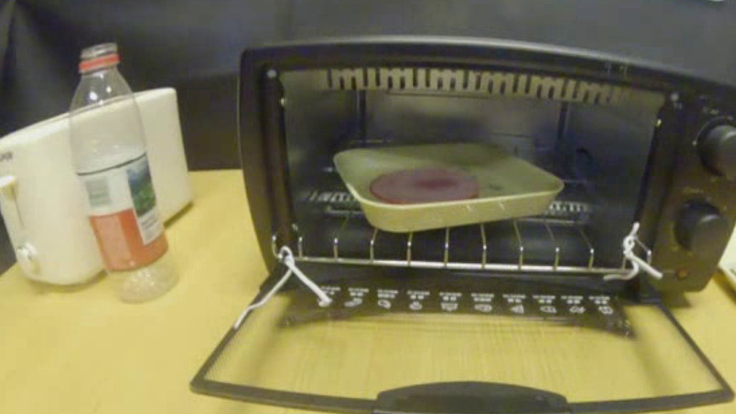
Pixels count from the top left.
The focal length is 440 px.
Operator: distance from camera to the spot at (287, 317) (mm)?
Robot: 291 millimetres
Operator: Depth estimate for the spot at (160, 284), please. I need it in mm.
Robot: 348 millimetres
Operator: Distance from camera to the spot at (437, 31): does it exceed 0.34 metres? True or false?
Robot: true
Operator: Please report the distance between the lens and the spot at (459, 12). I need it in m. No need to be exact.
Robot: 0.51 metres
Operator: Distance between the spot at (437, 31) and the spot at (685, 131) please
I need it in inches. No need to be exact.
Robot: 16 inches
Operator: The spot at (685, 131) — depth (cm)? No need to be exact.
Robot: 21 centimetres
